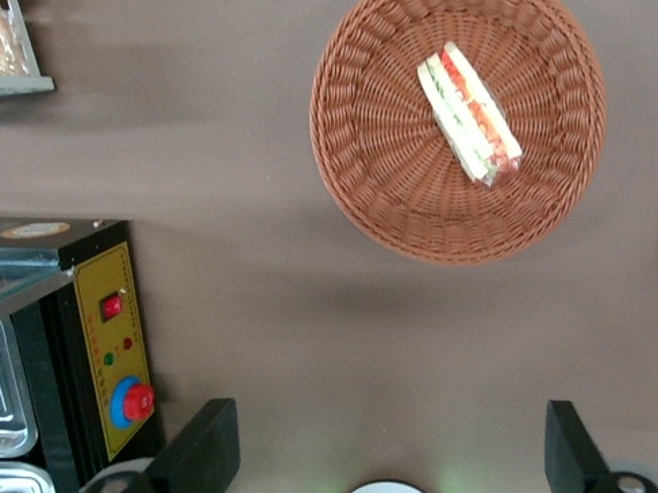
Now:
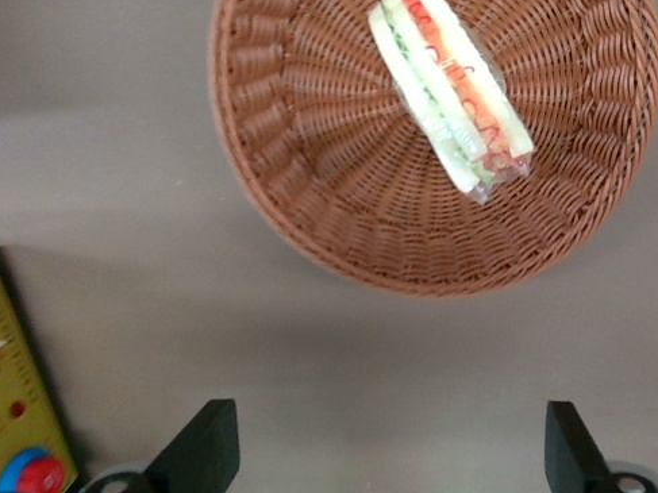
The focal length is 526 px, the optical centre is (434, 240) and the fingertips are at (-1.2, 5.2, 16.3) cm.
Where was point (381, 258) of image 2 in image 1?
[413, 235]
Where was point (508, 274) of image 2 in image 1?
[502, 249]
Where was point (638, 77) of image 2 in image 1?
[591, 117]
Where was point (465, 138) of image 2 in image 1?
[479, 145]
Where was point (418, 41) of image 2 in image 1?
[450, 86]
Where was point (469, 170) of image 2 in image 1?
[481, 165]
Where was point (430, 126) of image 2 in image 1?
[456, 138]
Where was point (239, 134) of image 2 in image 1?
[325, 141]
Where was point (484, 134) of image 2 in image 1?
[491, 143]
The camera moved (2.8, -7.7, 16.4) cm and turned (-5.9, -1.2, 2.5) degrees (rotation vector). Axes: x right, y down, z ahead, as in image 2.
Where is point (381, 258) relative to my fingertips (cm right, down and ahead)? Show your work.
In image 1: (413, 235)
Lens distortion: small
With the camera's turn undone = (413, 235) rotated by (5.9, 1.2, -2.5) degrees = (423, 181)
Shift in y = 181 - 258 = -77 px
Pixels from centre = 181 - 240 = -59 px
Depth = (focal length × move down - pixels from centre × move ahead) / shift = (526 × (-7.7) - (-59) × 16.4) / (-77) = (-4050.2 - (-967.6)) / (-77) = -3082.6 / (-77) = 40.0 cm
Right of the camera = (x - centre x) × depth / focal length = (381 - 434) × 40.0 / 526 = -4.0 cm
Down from the camera = (y - centre y) × depth / focal length = (258 - 240) × 40.0 / 526 = 1.4 cm
Offset = (right, down, depth) - fingertips = (-4.0, 1.4, 40.0) - (-1.2, 5.2, 16.3) = (-2.8, -3.8, 23.7) cm
If I closed now, would that point be between the fingertips? no
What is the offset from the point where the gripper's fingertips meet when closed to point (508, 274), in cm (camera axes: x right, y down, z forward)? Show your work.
In image 1: (502, 249)
Lens distortion: small
With the camera's turn undone = (502, 249) rotated by (5.9, 1.2, -2.5) degrees = (513, 191)
Shift in y = 191 - 274 = -83 px
Pixels from centre = 191 - 240 = -49 px
Depth = (focal length × move down - pixels from centre × move ahead) / shift = (526 × (-7.7) - (-49) × 16.4) / (-83) = (-4050.2 - (-803.6)) / (-83) = -3246.6 / (-83) = 39.1 cm
Right of the camera = (x - centre x) × depth / focal length = (508 - 434) × 39.1 / 526 = 5.5 cm
Down from the camera = (y - centre y) × depth / focal length = (274 - 240) × 39.1 / 526 = 2.5 cm
Offset = (right, down, depth) - fingertips = (5.5, 2.5, 39.1) - (-1.2, 5.2, 16.3) = (6.7, -2.7, 22.8) cm
If I closed now, would that point be between the fingertips? no
